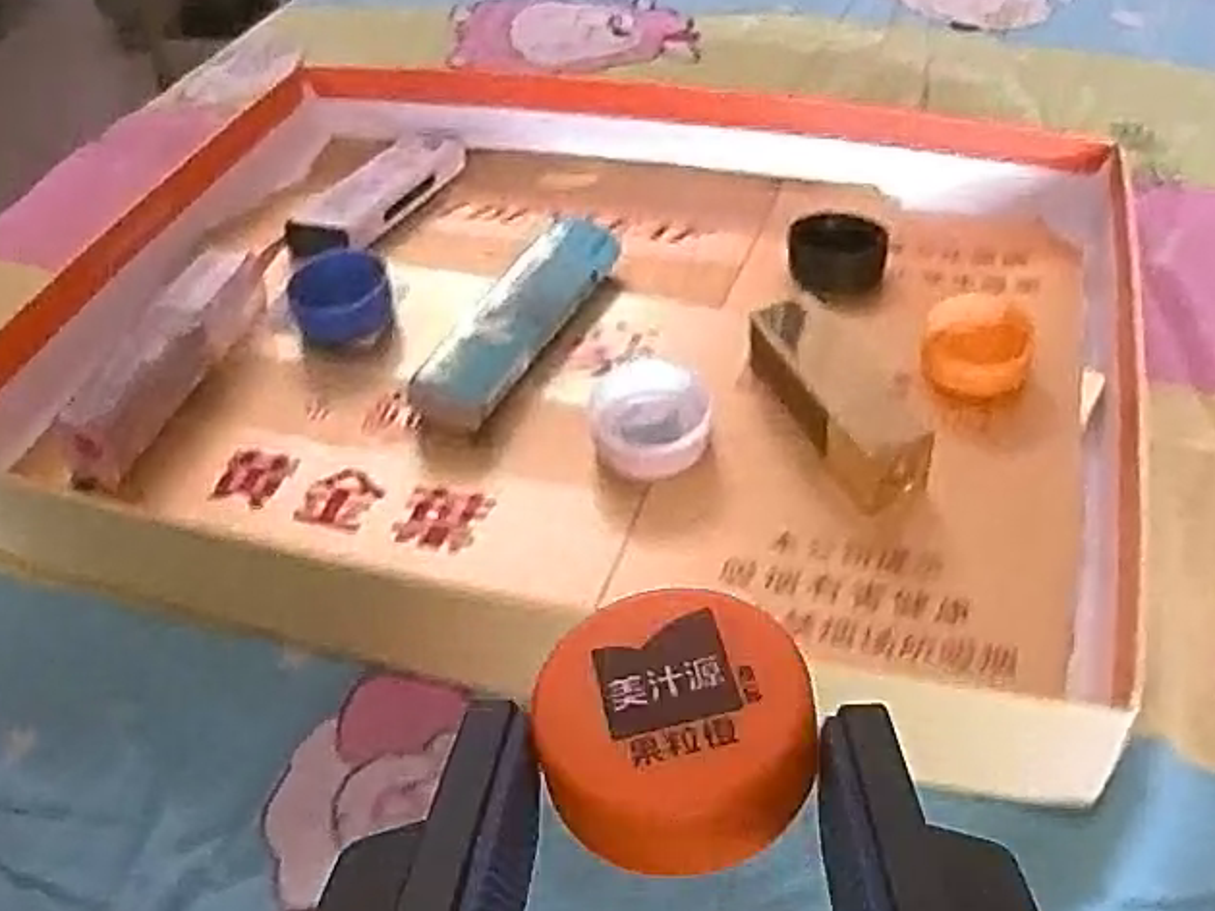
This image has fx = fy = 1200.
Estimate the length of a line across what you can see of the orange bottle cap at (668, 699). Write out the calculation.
Real size ≈ 3.1 cm
Endpoints: (642, 593), (712, 874)
Size in the image = √((712 − 642)² + (874 − 593)²) = 290 px
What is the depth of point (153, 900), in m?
0.204
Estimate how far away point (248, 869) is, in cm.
20.9
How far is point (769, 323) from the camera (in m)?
0.304
